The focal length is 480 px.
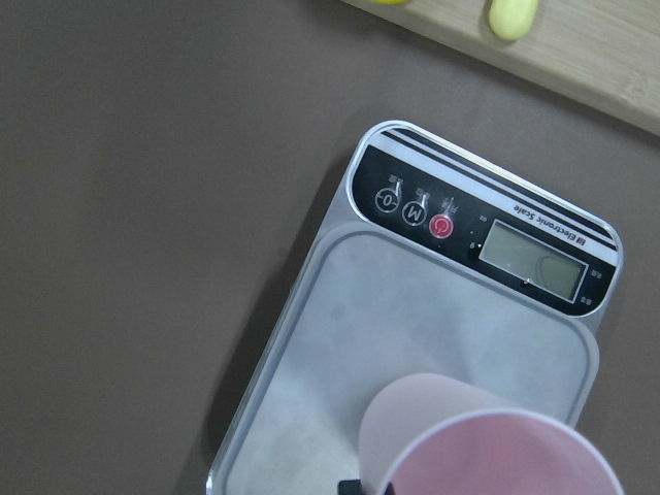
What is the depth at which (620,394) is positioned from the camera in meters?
0.264

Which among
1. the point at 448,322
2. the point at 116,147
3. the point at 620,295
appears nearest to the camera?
the point at 448,322

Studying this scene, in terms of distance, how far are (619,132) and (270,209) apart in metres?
0.197

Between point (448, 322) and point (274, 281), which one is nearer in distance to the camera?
point (448, 322)

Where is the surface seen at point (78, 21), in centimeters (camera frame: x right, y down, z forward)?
(-12.2, -11.1, 23.2)

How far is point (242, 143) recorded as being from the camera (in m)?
0.241

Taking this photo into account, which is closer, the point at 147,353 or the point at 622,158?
the point at 147,353

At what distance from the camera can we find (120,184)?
0.766 ft

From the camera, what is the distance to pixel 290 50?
0.799 feet

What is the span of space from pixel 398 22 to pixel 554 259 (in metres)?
0.142

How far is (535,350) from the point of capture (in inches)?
8.59

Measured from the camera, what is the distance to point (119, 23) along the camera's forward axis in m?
0.234

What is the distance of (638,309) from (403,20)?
0.202 meters

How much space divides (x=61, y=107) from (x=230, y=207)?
9.3 centimetres

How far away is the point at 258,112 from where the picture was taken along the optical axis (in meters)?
0.242

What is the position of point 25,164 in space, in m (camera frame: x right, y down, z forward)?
(-0.146, -0.041, 0.228)

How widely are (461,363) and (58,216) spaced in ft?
0.660

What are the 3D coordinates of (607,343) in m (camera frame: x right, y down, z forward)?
(0.153, 0.052, 0.263)

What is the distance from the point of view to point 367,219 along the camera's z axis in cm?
22.5

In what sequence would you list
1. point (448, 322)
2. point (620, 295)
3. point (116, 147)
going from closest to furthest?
point (448, 322)
point (116, 147)
point (620, 295)

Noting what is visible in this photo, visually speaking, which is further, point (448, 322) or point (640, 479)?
point (640, 479)

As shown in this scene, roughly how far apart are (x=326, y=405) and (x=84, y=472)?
0.414ft

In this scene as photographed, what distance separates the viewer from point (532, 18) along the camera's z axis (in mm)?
235
